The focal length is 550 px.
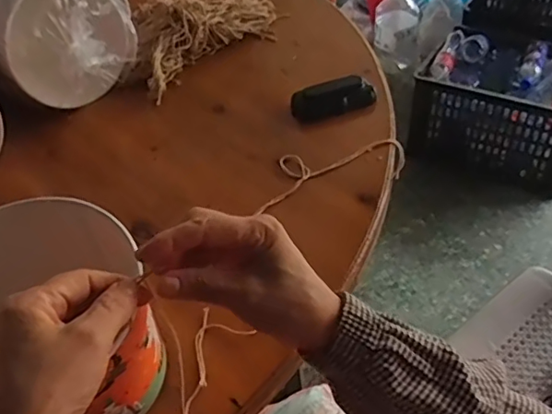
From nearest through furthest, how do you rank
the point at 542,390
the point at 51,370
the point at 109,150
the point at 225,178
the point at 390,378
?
the point at 51,370 → the point at 390,378 → the point at 225,178 → the point at 109,150 → the point at 542,390

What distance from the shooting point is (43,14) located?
672 millimetres

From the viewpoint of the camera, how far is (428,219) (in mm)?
1606

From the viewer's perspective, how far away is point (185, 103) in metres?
0.765

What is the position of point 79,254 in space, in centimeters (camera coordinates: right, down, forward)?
(-15.0, 3.7, 41.9)

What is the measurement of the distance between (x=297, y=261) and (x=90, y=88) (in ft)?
1.702

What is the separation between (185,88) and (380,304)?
0.852 metres

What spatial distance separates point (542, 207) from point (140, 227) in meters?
1.355

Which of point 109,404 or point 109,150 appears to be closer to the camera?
point 109,404

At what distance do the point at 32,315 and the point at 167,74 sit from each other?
589 mm

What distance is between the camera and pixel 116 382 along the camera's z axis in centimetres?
36.7

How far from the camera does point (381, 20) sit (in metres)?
2.082

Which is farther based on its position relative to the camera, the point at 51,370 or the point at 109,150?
the point at 109,150

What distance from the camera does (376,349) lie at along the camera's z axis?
33.7 cm

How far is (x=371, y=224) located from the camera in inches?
22.93

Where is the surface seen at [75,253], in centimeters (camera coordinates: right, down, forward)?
(-15.3, 3.6, 41.7)

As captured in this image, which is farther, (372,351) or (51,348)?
(372,351)

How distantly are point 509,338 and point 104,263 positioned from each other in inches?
27.03

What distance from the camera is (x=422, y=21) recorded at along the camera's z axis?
1.999 metres

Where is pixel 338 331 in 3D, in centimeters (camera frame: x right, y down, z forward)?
(3.9, 7.8, 33.8)

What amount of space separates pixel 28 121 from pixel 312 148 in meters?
0.383

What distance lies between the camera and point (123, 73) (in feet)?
2.607

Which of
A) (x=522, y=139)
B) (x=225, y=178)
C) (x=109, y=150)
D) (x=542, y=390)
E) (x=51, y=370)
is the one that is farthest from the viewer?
(x=522, y=139)
